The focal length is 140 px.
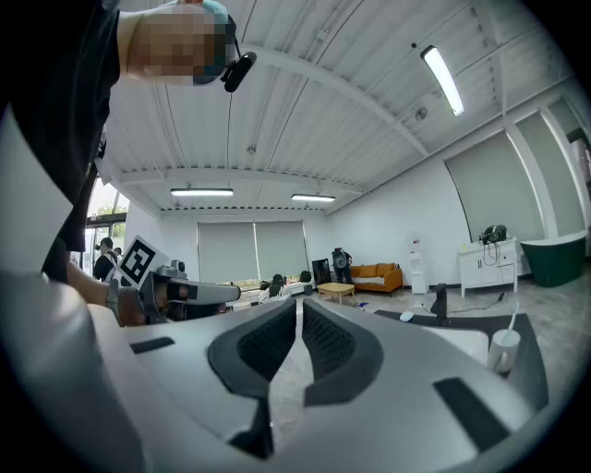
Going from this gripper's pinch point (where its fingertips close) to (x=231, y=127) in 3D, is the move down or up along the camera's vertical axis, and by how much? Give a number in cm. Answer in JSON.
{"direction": "up", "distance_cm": 142.4}

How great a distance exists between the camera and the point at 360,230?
403.7 cm

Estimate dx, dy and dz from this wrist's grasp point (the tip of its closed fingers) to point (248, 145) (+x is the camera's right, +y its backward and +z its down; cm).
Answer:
(-78.6, -172.8, -136.8)

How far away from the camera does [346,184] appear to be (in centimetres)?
344.4

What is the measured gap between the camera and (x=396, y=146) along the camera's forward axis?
2.115m

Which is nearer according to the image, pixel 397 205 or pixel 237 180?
pixel 237 180

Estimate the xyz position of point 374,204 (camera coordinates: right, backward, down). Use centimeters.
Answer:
(203.9, -358.3, -77.2)

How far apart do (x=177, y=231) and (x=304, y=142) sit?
4.129m

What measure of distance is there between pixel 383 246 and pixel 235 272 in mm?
4285

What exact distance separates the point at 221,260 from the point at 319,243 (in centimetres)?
338.4

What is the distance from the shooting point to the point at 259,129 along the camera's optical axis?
1.601 meters

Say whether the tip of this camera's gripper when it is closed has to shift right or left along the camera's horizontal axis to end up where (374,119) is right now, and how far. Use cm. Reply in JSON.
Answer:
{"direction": "right", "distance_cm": 107.4}

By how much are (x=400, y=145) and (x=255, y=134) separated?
2.599 m

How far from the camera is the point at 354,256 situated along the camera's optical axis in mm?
4244

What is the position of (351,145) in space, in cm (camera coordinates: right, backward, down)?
(87.1, -211.7, -151.1)

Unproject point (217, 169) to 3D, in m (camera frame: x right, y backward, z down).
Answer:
(-1.507, -2.159, -1.131)

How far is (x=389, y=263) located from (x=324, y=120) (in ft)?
10.788

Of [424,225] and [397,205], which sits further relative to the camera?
[397,205]

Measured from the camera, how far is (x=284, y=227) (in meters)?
4.816

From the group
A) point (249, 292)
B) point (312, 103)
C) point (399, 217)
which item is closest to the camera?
point (312, 103)

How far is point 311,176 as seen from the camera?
2994 millimetres

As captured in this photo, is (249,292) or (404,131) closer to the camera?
(404,131)

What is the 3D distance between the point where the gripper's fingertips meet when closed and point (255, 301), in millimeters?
4111

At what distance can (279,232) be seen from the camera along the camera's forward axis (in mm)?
4704

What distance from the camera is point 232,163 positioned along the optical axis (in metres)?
2.150

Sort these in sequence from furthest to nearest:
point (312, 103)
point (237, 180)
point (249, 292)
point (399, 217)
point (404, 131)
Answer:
point (249, 292), point (399, 217), point (237, 180), point (404, 131), point (312, 103)

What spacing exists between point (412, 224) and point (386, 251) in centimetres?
97.3
